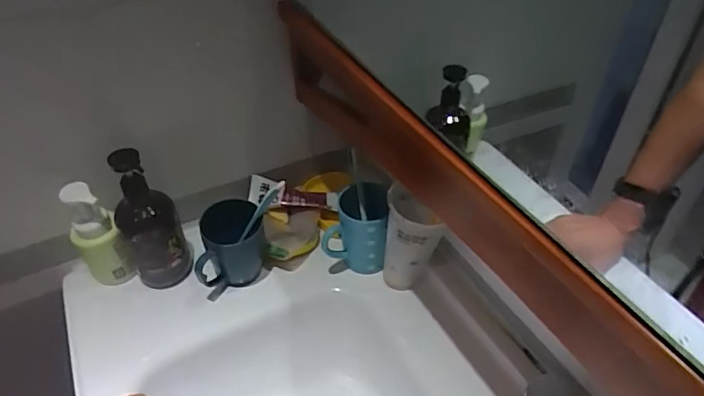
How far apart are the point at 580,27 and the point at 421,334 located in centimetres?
64.1

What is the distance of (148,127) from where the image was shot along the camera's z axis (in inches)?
29.31

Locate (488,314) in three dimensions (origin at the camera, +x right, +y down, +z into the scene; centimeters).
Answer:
(17.9, 15.3, 65.0)

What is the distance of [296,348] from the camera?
716mm

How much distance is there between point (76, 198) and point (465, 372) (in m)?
0.544

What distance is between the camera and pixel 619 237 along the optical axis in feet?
2.330

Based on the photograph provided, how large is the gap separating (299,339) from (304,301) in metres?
0.055

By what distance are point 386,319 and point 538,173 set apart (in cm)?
57.2

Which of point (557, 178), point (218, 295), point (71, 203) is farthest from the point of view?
point (557, 178)

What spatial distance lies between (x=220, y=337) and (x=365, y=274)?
8.90 inches

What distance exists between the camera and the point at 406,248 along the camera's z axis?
628mm

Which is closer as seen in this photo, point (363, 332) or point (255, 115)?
point (363, 332)

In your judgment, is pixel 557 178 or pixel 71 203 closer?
pixel 71 203

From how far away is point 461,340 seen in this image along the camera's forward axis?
0.712 meters

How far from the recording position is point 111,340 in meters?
0.713

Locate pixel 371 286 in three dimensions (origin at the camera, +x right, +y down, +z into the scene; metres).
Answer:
(0.029, 0.127, 0.715)

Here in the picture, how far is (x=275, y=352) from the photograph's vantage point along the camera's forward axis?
2.342ft

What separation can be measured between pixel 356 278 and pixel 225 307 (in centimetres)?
19.1

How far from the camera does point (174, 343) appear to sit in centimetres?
71.0

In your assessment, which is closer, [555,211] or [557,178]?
[555,211]

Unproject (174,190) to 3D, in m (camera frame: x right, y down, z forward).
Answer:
(-0.293, -0.012, 0.820)

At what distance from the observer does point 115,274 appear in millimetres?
685

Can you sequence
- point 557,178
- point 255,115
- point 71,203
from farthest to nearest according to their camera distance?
point 557,178
point 255,115
point 71,203
